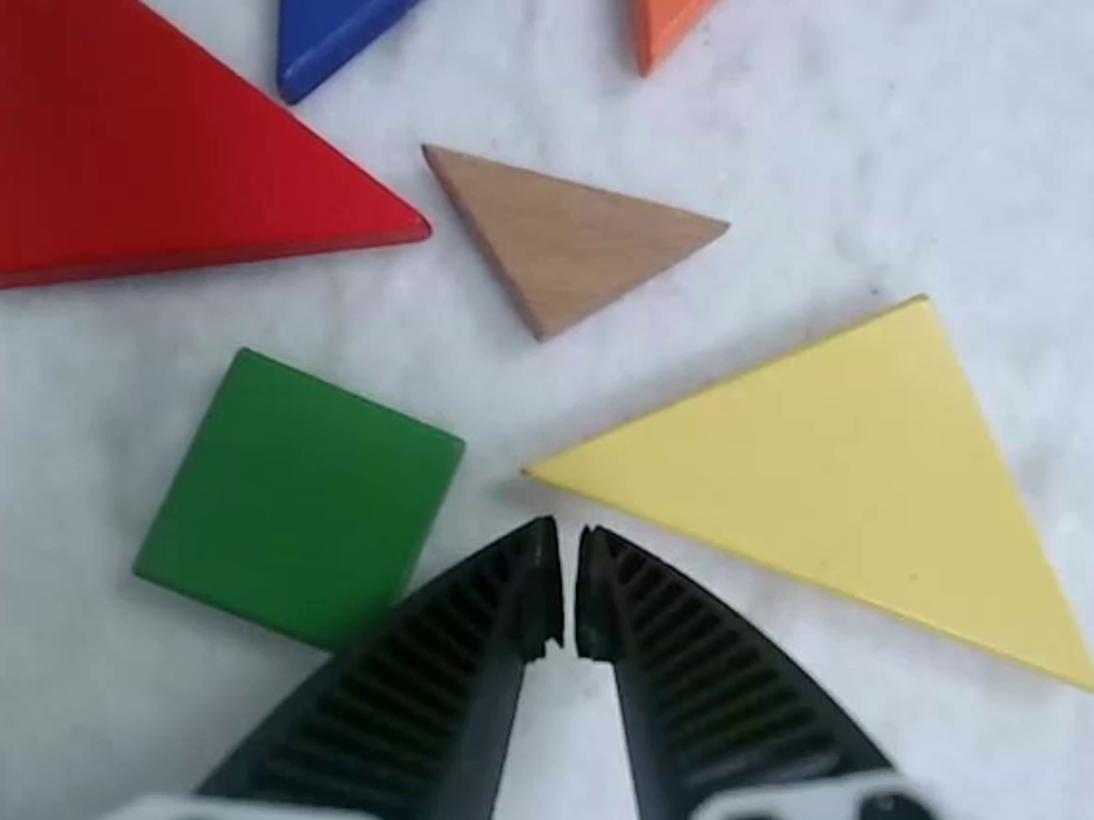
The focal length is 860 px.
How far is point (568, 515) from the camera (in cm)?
13.6
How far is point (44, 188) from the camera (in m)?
0.123
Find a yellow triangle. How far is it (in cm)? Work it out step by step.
Location: (852, 482)
Edges: (813, 583), (924, 296)
Size in pixels = sqrt((924 - 813)^2 + (583 - 296)^2) = 308 px
Physical size: about 4.9 cm
Depth = focal length * physical size / size in pixels = 860 * 4.9 / 308 = 13.7 cm
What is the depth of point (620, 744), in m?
0.132
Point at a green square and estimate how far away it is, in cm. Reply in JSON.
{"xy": [297, 497], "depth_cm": 12.1}
